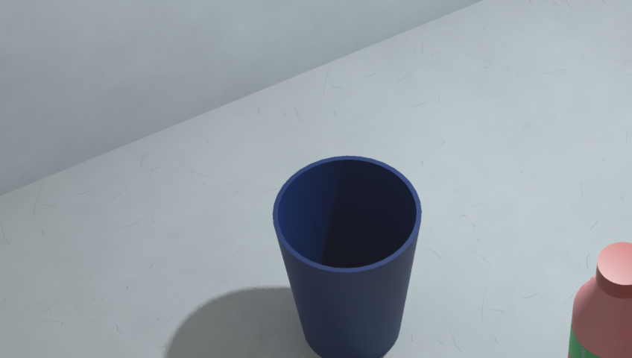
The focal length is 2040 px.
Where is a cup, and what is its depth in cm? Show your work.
Position in the image: (348, 233)
Endpoints: (282, 256), (414, 256)
Size in pixels = 414 - 282 = 132 px
Physical size ~ 7.7 cm
Depth = focal length * physical size / size in pixels = 2040 * 7.7 / 132 = 119.0 cm
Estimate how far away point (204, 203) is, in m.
1.357
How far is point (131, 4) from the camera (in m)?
1.300
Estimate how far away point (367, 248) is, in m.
1.278
